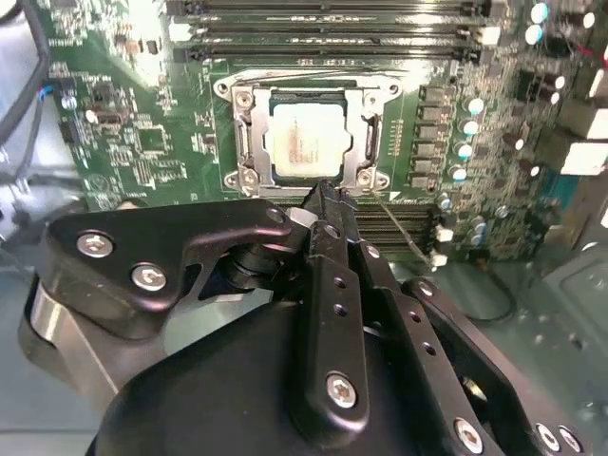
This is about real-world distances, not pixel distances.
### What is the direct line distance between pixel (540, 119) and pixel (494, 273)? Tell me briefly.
Roughly 101 millimeters in a straight line.

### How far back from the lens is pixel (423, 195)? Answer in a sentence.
It's roughly 240 millimeters from the lens.

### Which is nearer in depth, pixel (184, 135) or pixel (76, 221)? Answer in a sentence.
Pixel (76, 221) sits closer.

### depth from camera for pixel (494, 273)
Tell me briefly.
Somewhere near 252 millimeters.

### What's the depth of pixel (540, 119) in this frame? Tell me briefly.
Around 214 millimeters.

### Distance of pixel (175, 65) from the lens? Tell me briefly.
Approximately 200 millimeters.

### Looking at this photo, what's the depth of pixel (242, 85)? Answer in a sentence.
I'd say 202 millimeters.

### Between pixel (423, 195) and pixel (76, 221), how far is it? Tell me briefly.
Somewhere around 208 millimeters.

